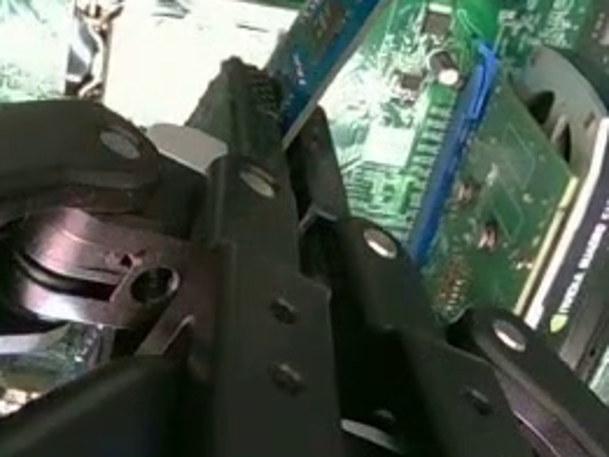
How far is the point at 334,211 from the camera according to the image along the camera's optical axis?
138mm

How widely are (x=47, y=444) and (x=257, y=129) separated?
0.080 metres

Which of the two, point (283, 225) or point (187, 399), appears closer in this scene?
point (187, 399)

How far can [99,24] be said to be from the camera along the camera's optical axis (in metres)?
0.241

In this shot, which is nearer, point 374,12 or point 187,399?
point 187,399

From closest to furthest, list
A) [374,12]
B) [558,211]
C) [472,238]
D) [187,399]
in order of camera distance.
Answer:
[187,399]
[374,12]
[558,211]
[472,238]

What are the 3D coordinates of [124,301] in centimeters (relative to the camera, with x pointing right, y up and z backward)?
(-2.3, -0.9, -11.5)

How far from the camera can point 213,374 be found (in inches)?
3.27

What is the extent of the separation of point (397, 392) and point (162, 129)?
0.180 feet

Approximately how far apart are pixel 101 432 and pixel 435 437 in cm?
3.3

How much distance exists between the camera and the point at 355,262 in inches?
4.90

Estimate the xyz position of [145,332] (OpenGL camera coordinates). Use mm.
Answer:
(-20, -13, -117)

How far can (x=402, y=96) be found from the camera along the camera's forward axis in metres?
0.264

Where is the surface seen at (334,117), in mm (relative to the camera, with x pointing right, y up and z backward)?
(8, 32, -266)

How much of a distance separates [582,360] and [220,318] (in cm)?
23.8

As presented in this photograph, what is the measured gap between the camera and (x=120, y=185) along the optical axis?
112 mm

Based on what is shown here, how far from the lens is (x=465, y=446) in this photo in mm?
92

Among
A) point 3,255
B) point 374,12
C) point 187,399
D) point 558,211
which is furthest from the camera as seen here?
point 558,211

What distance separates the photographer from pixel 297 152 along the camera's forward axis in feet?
0.500

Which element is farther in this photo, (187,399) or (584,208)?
(584,208)

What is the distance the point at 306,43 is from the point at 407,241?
135 millimetres

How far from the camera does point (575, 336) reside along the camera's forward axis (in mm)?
306
